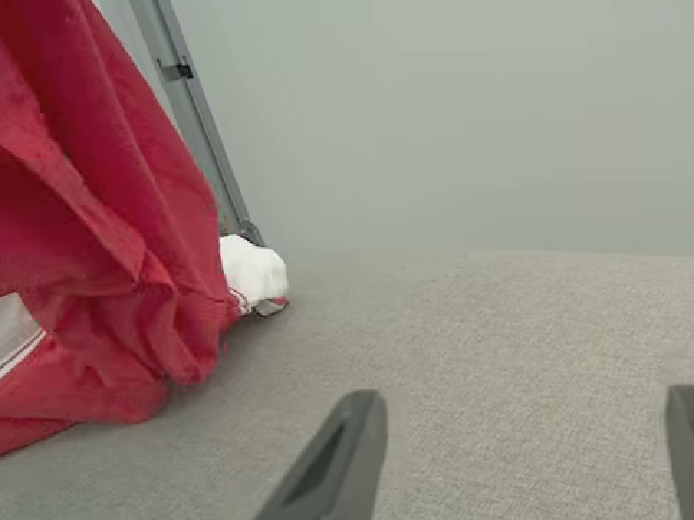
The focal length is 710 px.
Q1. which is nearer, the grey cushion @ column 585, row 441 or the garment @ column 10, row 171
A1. The closer one is the grey cushion.

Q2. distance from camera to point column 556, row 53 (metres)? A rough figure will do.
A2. That's 0.84 metres.

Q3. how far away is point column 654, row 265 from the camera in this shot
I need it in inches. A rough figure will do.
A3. The camera is 19 inches from point column 654, row 265.

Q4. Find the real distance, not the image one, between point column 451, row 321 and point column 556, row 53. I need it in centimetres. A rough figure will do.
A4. roughly 50 centimetres

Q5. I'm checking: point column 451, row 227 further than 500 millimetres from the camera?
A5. Yes

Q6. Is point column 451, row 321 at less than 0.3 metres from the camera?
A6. No

